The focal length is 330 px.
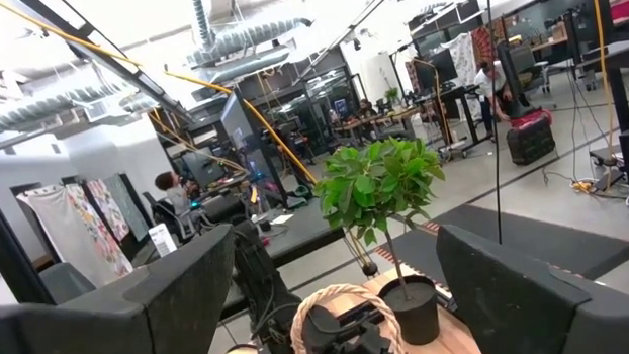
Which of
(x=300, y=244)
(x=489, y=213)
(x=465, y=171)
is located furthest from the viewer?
(x=465, y=171)

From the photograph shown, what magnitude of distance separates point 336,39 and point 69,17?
4.267 metres

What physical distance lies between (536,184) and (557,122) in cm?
187.3

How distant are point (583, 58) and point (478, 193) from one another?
1.483m

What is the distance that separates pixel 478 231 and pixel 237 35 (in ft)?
13.542

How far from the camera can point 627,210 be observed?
7.346ft

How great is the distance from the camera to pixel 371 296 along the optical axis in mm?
371

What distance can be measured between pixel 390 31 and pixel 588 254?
14.893 ft

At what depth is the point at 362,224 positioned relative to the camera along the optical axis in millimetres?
565

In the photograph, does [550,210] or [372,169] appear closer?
[372,169]

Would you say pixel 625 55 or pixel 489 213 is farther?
pixel 489 213

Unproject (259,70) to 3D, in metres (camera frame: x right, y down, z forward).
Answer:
(-0.960, -1.851, 5.655)

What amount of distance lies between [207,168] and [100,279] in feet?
6.008

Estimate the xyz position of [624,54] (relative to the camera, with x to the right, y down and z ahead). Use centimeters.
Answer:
(216.6, -85.8, 230.1)

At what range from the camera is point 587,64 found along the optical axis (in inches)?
93.11

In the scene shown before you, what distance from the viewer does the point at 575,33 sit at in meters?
2.482

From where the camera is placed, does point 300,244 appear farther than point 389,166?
Yes

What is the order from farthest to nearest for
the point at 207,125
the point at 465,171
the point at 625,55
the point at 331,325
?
the point at 207,125 → the point at 465,171 → the point at 625,55 → the point at 331,325

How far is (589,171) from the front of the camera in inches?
117.26

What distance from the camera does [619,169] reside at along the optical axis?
256.8 cm

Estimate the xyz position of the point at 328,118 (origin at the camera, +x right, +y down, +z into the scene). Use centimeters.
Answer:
(23.3, -100.7, 567.6)

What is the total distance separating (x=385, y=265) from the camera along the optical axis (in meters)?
2.560

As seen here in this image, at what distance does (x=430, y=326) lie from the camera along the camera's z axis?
0.648 metres
